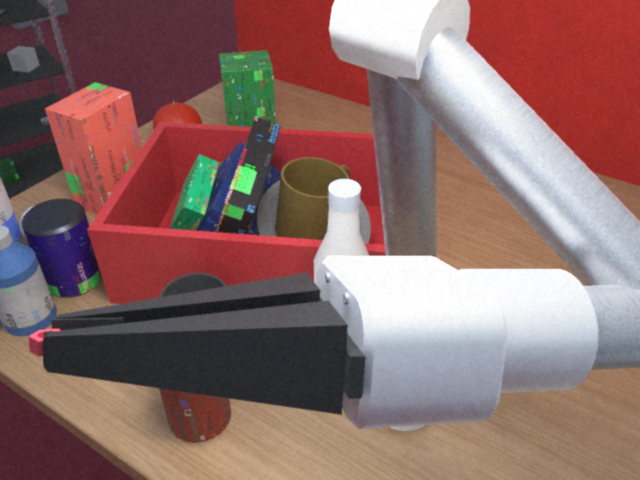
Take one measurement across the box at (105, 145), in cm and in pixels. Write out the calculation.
True size ~ 11.4 cm
Edges: (61, 159), (138, 135)
Size in pixels = sqrt((138 - 61)**2 + (159 - 135)**2) = 81 px
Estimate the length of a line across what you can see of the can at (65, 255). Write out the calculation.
True size ~ 12.6 cm
Edges: (47, 200), (78, 295)
Size in pixels = sqrt((78 - 47)**2 + (295 - 200)**2) = 100 px
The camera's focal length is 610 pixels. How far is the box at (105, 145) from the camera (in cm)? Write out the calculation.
Depth = focal length * true size / size in pixels = 610 * 11.4 / 81 = 85.9 cm
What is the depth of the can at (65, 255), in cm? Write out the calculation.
Depth = focal length * true size / size in pixels = 610 * 12.6 / 100 = 76.9 cm
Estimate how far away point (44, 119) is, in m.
2.196
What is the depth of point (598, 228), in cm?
31.5
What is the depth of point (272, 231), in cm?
80.4
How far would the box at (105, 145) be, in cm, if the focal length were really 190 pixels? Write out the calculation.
Depth = focal length * true size / size in pixels = 190 * 11.4 / 81 = 26.7 cm
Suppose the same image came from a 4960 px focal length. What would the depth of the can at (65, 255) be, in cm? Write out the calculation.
Depth = focal length * true size / size in pixels = 4960 * 12.6 / 100 = 625.0 cm
